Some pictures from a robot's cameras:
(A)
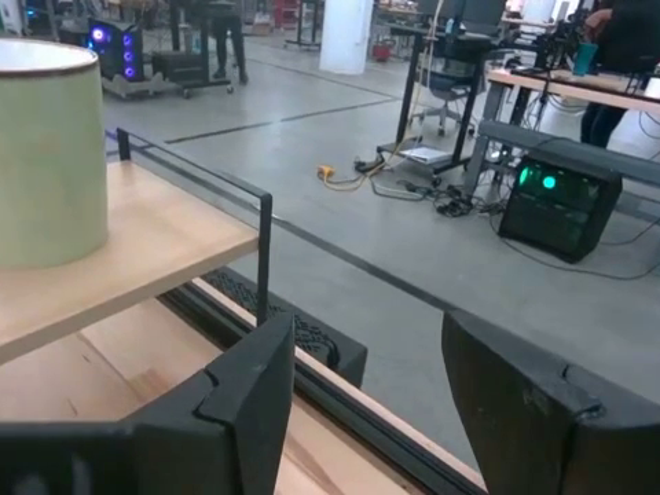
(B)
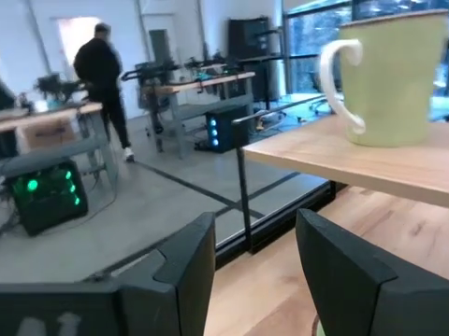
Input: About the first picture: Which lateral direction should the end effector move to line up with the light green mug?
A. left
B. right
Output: A
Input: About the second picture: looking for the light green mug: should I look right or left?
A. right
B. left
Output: A
